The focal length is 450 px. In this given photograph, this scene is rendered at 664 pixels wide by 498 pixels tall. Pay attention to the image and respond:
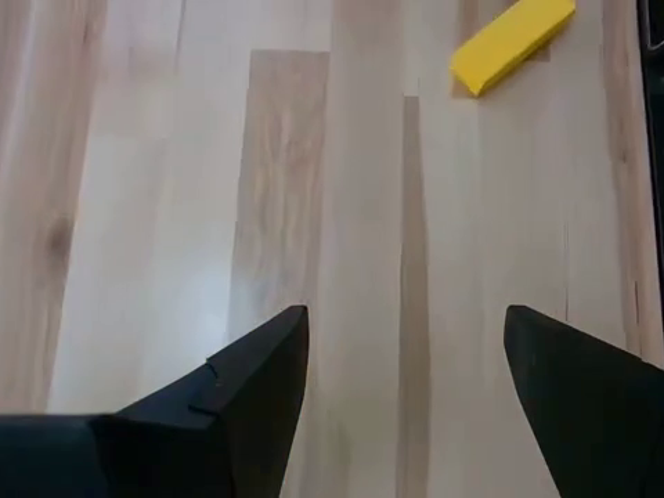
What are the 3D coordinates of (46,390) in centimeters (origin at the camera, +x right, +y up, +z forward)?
(-14.5, -7.2, 23.7)

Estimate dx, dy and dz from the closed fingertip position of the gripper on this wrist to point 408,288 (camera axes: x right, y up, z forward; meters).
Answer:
(0.023, -0.001, 0.128)

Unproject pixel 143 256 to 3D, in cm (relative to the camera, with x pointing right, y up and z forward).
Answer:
(-10.0, -0.4, 24.7)

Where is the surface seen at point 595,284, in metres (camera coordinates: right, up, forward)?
(0.143, -0.019, 0.231)

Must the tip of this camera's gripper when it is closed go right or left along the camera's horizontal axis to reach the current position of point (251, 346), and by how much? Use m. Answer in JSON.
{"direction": "left", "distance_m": 0.033}

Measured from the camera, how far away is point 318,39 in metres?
0.265

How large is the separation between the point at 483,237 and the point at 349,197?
7.7 centimetres

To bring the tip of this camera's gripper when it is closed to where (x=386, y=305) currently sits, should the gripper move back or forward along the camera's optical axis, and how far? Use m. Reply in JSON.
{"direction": "forward", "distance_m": 0.127}

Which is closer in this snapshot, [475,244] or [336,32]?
[475,244]

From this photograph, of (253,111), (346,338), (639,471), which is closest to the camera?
(639,471)

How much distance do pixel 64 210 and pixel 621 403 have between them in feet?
0.891

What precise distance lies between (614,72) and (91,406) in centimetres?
34.3

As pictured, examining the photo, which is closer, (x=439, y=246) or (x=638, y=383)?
(x=638, y=383)

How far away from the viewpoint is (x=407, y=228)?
0.795 feet

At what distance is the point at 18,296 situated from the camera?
246 mm

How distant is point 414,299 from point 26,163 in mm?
226

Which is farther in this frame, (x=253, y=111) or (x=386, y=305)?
(x=253, y=111)

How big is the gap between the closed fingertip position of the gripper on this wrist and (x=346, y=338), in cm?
12.9

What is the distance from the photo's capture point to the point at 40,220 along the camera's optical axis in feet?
0.830

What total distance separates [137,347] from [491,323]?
7.30 inches

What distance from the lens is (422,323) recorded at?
0.233 meters

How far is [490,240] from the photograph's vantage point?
239 millimetres

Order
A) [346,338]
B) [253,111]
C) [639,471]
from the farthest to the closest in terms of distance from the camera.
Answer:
[253,111] > [346,338] > [639,471]

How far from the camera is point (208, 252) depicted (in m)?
0.246

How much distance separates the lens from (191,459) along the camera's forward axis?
0.168ft

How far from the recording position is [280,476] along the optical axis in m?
0.084

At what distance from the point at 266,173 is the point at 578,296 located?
18.3cm
